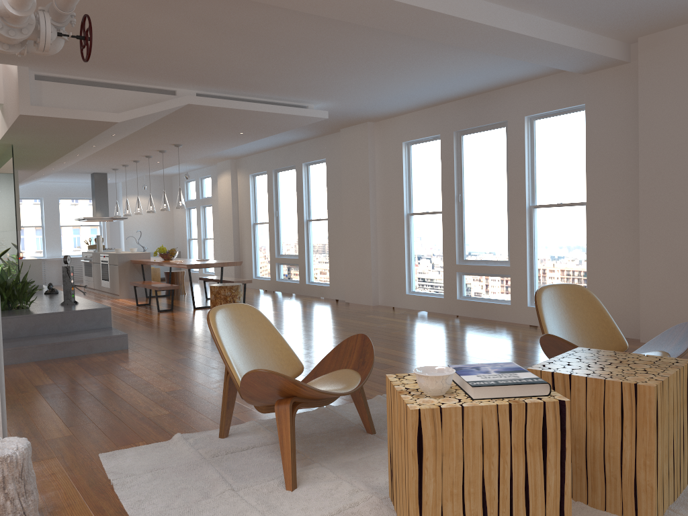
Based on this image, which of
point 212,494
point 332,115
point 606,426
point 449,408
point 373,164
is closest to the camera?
point 449,408

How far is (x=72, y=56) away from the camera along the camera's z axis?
5192 mm

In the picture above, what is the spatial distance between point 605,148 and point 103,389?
5.03 metres

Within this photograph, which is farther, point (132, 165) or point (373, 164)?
point (132, 165)

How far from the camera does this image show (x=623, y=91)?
5.70 metres

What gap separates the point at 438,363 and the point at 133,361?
2.70 meters

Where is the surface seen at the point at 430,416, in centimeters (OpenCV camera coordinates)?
(28, 52, 196)

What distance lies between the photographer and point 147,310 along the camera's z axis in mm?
9124

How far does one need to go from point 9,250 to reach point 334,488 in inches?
272

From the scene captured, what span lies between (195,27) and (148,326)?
408 centimetres

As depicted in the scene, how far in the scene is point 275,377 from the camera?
2537 millimetres

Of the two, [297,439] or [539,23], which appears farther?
[539,23]

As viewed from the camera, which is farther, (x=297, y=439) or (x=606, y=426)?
(x=297, y=439)

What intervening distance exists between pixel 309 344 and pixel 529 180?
10.1 feet

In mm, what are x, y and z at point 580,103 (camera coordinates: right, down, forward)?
(2412, -1570, 6067)

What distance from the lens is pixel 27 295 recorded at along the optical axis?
6440 millimetres

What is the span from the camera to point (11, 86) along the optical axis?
5831 millimetres

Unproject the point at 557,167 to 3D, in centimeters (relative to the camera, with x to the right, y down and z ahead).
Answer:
(232, -98, 645)

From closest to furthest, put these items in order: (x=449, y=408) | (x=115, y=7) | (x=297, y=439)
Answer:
1. (x=449, y=408)
2. (x=297, y=439)
3. (x=115, y=7)

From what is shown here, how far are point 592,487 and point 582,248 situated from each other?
4.30 meters

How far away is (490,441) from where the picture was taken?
1.99 m

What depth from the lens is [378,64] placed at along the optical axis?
5.74 metres

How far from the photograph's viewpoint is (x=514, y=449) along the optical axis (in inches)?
78.6
